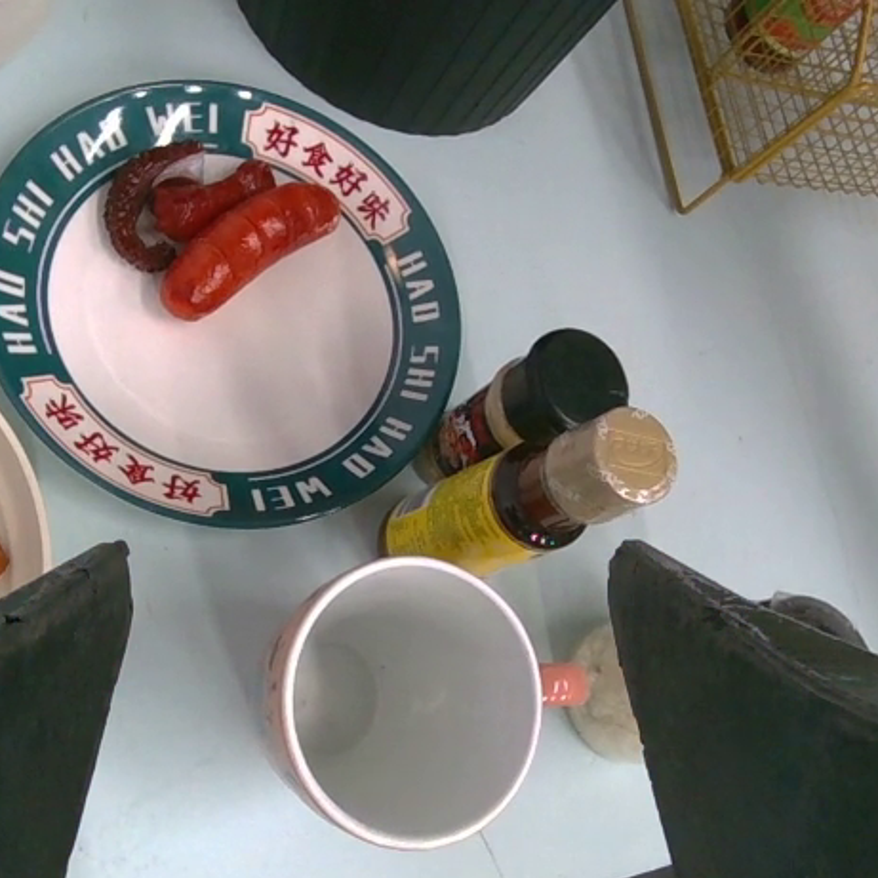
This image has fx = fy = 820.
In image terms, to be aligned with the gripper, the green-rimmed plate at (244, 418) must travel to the right.
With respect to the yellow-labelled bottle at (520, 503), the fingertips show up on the left side of the frame.
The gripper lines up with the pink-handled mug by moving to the right.
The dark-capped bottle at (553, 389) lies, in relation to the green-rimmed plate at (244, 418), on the right side of it in the image.
